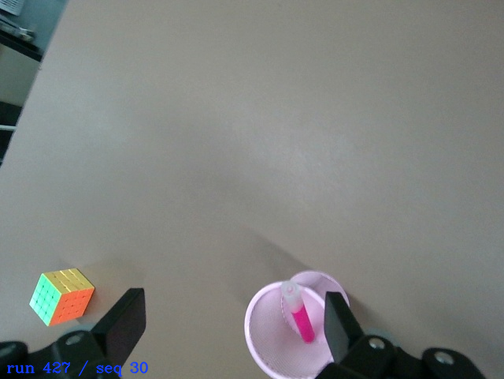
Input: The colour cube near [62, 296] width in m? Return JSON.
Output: {"answer_m": 0.084}
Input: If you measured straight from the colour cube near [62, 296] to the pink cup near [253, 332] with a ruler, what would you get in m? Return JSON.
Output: {"answer_m": 0.340}
